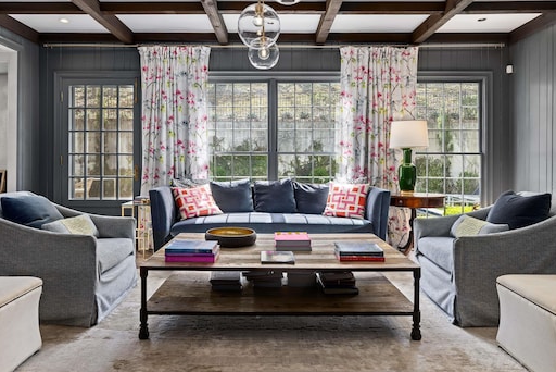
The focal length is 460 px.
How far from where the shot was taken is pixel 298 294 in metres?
2.93

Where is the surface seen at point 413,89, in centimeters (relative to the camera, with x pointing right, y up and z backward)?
(163, 116, -555)

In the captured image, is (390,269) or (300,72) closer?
(390,269)

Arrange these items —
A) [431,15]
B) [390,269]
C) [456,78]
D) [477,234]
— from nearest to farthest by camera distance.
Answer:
[390,269]
[477,234]
[431,15]
[456,78]

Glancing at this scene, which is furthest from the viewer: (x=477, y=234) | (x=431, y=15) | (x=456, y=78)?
(x=456, y=78)

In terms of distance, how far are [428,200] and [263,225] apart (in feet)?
5.54

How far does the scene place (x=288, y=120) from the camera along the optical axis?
5.76 metres

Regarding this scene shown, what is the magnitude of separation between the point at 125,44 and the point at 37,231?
11.1ft

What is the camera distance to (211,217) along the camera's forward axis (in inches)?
185

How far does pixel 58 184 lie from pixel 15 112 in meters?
1.00

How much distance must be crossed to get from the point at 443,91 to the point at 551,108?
1304 mm

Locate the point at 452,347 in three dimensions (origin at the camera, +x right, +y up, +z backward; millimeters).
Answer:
(962, -889, -2588)

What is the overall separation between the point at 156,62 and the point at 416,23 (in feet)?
10.0

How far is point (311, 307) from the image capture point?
8.81 ft

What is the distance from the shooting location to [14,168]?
524cm

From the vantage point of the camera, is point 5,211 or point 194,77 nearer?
point 5,211

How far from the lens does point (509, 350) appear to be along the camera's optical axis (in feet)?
8.12

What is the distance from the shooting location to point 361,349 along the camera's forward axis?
2.54 m

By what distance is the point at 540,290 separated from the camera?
224 centimetres

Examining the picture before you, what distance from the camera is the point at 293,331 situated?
2.81 metres

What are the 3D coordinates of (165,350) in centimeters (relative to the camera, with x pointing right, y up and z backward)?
(-60, -88, -251)

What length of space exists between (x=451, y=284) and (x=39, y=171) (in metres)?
4.96

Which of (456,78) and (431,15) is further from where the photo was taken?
(456,78)
